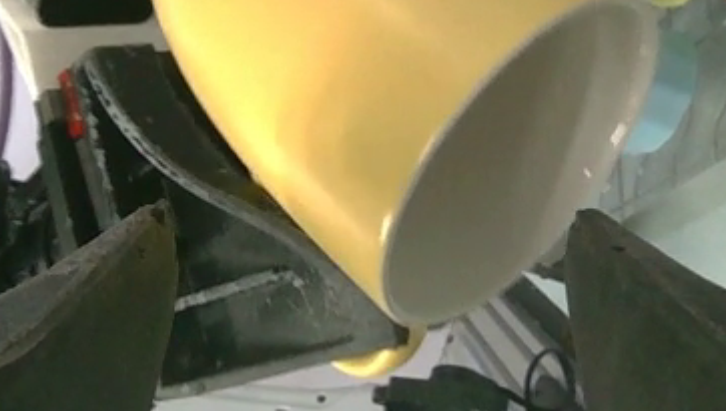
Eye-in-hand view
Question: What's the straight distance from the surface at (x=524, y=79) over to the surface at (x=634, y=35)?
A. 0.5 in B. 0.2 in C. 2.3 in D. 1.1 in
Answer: D.

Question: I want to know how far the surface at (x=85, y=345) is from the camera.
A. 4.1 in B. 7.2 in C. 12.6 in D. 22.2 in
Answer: A.

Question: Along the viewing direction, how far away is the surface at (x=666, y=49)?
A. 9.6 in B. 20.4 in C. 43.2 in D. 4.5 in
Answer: B.

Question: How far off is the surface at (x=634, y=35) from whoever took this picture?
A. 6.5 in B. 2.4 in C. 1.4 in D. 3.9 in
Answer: A.

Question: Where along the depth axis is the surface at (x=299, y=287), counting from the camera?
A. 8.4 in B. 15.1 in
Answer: A.

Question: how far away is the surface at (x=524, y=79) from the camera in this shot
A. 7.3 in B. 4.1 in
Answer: A.

